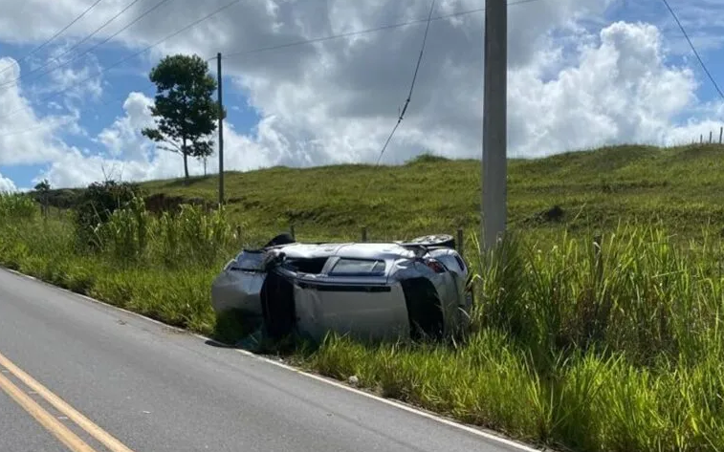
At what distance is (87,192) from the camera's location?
69.5 feet

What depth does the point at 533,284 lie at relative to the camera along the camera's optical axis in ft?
28.0

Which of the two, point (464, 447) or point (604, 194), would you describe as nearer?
point (464, 447)

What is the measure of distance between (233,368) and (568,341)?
3843 mm

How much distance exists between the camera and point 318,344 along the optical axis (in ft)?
31.3

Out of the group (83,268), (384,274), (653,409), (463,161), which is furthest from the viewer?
(463,161)

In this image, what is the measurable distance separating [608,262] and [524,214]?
20.2 m

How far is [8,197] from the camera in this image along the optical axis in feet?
109

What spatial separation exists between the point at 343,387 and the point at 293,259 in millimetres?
2669

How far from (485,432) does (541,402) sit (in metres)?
0.54

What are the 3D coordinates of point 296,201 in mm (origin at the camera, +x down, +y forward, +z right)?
(-1404, 41924, -3675)

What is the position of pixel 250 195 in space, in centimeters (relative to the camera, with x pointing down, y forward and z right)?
(-196, 4744, -716)

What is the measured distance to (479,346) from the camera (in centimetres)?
808

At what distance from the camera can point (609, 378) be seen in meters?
6.37

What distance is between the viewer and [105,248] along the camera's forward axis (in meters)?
18.8

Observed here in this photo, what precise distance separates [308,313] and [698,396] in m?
5.11

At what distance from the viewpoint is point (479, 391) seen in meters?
6.83

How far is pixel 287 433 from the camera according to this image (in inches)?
240

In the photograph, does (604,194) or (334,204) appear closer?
(604,194)

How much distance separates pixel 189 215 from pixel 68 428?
11245 mm

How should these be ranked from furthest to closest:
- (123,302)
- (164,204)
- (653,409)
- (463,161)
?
(463,161) > (164,204) > (123,302) > (653,409)

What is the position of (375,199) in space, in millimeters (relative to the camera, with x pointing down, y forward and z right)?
(-1403, 38918, 701)

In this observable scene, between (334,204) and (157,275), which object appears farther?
(334,204)
